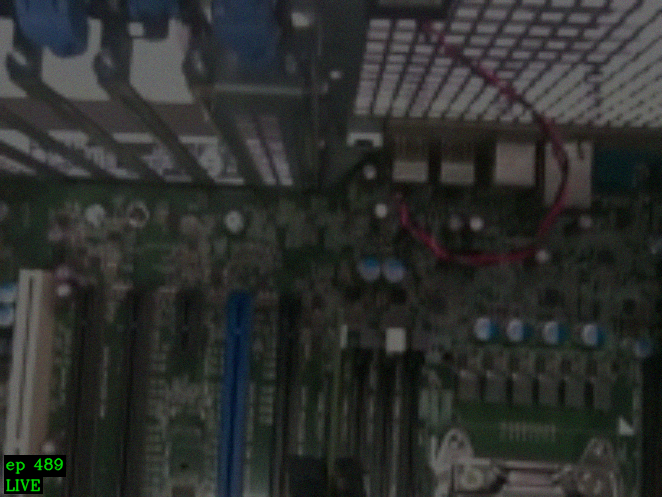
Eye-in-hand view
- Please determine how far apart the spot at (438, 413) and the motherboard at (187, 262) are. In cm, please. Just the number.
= 11.9
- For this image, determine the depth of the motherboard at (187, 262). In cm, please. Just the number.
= 23.0
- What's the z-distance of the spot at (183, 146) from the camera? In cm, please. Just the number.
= 17.6
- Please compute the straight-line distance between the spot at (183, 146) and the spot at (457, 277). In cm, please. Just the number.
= 12.1
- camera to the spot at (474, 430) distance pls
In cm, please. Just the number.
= 22.5
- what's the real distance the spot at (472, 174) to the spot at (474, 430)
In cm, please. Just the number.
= 10.1
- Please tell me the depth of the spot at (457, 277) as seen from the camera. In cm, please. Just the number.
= 23.2
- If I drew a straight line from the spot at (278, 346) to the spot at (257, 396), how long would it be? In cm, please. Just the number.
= 2.4
